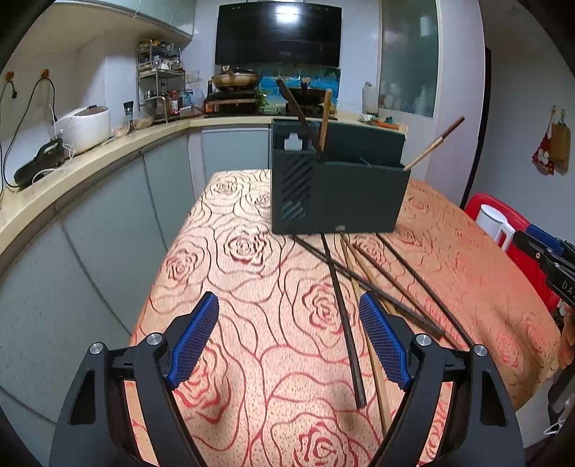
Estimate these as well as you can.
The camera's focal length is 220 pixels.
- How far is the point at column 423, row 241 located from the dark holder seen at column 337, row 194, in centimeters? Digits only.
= 18.3
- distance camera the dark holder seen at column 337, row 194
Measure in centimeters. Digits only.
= 30.1
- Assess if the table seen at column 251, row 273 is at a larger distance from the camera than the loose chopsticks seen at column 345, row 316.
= Yes
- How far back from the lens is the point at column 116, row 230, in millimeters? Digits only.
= 546
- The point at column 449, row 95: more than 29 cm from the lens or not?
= Yes
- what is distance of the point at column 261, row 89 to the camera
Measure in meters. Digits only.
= 1.342
